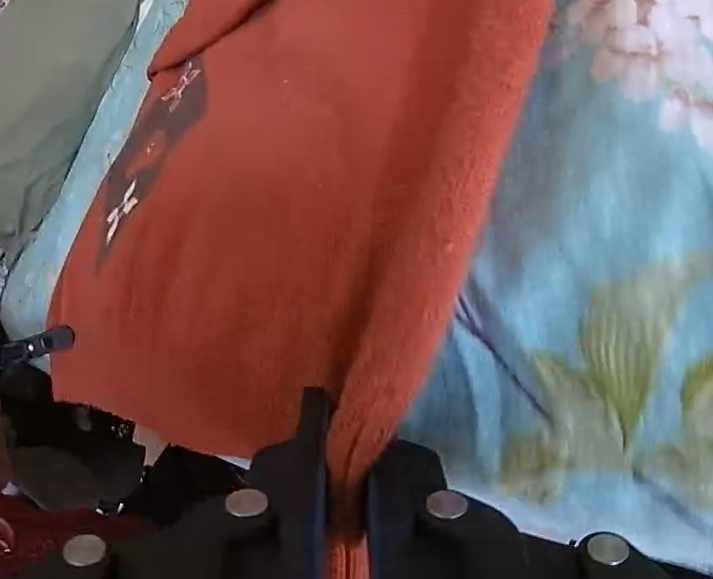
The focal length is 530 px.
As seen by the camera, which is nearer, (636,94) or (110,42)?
(636,94)

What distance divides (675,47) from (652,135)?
0.082ft

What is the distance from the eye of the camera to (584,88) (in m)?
0.11

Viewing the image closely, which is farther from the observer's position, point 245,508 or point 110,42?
point 110,42

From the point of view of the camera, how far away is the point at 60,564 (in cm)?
6.3

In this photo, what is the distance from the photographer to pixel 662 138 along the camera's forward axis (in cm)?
9.4

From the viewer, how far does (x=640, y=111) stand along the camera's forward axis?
0.10 metres

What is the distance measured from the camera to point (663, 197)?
0.303ft

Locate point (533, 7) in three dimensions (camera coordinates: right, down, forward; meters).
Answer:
(0.049, -0.076, 0.121)

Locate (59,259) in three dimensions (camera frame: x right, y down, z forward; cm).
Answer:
(-37.3, -3.5, 57.9)

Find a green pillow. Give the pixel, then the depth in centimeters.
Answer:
(22, 108), 66.7 centimeters

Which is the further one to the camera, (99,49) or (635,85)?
(99,49)

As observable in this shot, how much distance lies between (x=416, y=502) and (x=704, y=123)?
9.4 centimetres

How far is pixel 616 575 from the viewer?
0.210ft

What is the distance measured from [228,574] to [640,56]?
0.14 m

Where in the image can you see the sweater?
(345,133)

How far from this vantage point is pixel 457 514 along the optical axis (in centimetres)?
7.9

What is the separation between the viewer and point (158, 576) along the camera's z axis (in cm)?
6.6

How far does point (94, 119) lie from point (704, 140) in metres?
0.87
